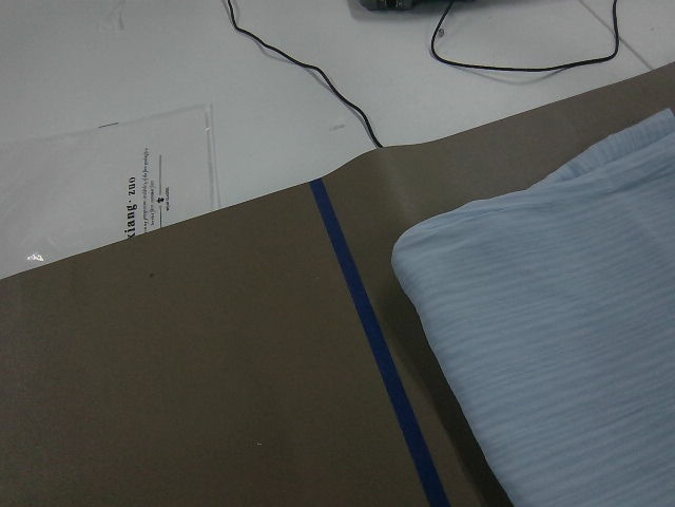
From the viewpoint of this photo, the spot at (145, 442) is 11.5 inches away.
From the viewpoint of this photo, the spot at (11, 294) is 14.1 inches away.
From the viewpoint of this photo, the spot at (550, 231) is 12.7 inches away.
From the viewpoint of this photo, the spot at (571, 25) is 23.6 inches away.
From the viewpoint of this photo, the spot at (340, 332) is 12.4 inches away.
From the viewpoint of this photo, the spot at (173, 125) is 22.9 inches away.
